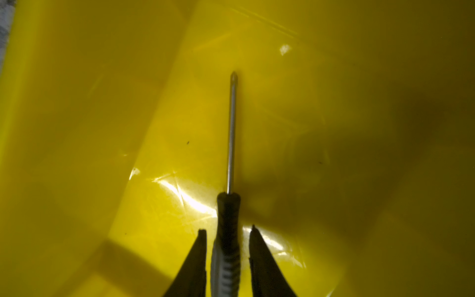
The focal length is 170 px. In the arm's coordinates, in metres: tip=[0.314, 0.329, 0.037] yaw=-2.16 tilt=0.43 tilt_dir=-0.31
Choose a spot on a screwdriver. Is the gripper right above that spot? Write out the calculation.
Screwdriver: pixel (227, 218)
Going straight down, the gripper lands at: (234, 233)
Offset right in the picture ≈ -0.004 m
Offset up in the picture ≈ 0.008 m
Picture right, in the arm's axes = (cos(yaw), sin(yaw)) = (cos(-2.16), sin(-2.16)) = (-0.556, -0.831)
Picture up, in the arm's axes = (-sin(yaw), cos(yaw)) = (0.831, -0.556)
Move = offset right × picture right + offset up × picture up = -0.004 × (-0.556, -0.831) + 0.008 × (0.831, -0.556) = (0.009, -0.001) m
Goal = tip + move = (0.314, 0.329) + (0.009, -0.001) = (0.323, 0.328) m
Length of the move = √(0.009² + (-0.001)²) = 0.009 m
Lined up (within 0.02 m)? 0.009 < 0.02, so yes
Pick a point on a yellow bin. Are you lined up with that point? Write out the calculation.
Yellow bin: pixel (77, 103)
Going straight down, the gripper lands at: (234, 233)
Offset right in the picture ≈ -0.064 m
Offset up in the picture ≈ 0.068 m
Picture right, in the arm's axes = (cos(yaw), sin(yaw)) = (cos(-2.16), sin(-2.16)) = (-0.556, -0.831)
Picture up, in the arm's axes = (-sin(yaw), cos(yaw)) = (0.831, -0.556)
Move = offset right × picture right + offset up × picture up = -0.064 × (-0.556, -0.831) + 0.068 × (0.831, -0.556) = (0.092, 0.015) m
Goal = tip + move = (0.314, 0.329) + (0.092, 0.015) = (0.406, 0.344) m
Length of the move = √(0.092² + 0.015²) = 0.093 m
Lined up (within 0.02 m)? 0.093 ≥ 0.02, so no
